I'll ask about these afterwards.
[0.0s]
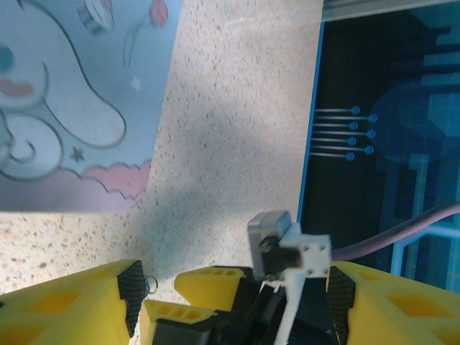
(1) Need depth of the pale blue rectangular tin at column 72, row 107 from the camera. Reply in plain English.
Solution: Roughly 102 millimeters.
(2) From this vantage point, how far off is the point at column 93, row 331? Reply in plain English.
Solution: 64 millimeters.
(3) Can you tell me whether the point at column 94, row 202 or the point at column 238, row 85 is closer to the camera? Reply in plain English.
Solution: The point at column 94, row 202, I think.
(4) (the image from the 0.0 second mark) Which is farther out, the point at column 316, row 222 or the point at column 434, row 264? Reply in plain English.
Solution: Farther: the point at column 316, row 222
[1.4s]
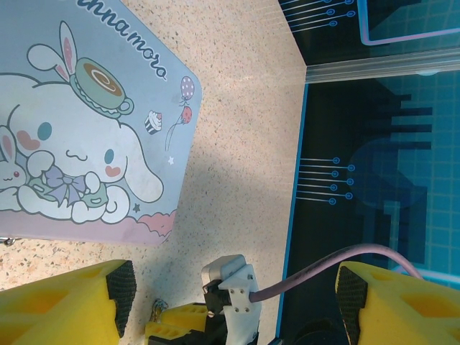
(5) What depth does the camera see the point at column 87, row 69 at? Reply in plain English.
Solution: I'd estimate 137 millimeters.
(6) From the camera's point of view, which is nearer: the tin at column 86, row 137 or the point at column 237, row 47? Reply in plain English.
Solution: The tin at column 86, row 137 is nearer.
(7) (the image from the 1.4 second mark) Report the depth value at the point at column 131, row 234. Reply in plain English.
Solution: 168 millimeters.
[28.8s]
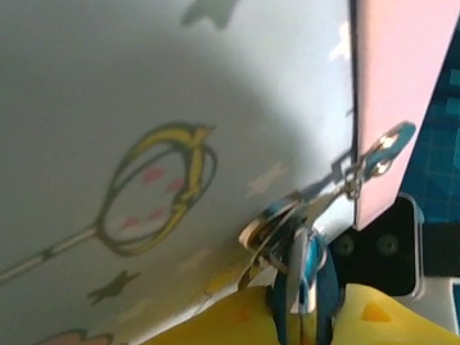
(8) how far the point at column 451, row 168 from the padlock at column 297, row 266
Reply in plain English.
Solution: Roughly 661 millimeters.
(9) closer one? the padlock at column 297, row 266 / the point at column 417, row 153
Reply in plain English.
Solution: Closer: the padlock at column 297, row 266
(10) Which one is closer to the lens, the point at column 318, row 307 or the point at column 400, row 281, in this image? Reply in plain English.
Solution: Looks like the point at column 318, row 307.
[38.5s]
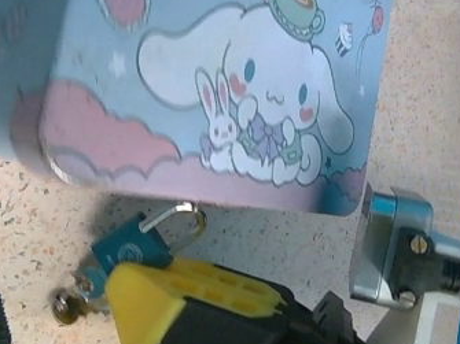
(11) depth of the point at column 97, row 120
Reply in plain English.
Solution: Maybe 139 millimeters.
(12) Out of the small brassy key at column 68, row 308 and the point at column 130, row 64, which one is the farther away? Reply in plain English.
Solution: Farther: the small brassy key at column 68, row 308
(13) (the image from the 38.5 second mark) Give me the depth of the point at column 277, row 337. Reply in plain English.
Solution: I'd say 189 millimeters.
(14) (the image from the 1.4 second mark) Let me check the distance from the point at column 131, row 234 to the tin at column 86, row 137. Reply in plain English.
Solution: Around 63 millimeters, point to point.
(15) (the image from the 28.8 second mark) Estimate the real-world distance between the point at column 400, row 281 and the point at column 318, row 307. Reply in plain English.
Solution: I get 133 millimeters.
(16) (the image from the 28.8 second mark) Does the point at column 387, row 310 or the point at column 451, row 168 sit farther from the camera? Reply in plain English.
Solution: The point at column 451, row 168 is further.
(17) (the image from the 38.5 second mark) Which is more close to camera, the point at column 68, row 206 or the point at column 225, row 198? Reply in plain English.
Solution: The point at column 225, row 198, I think.
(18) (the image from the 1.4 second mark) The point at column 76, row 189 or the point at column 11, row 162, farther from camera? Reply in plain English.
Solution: the point at column 76, row 189
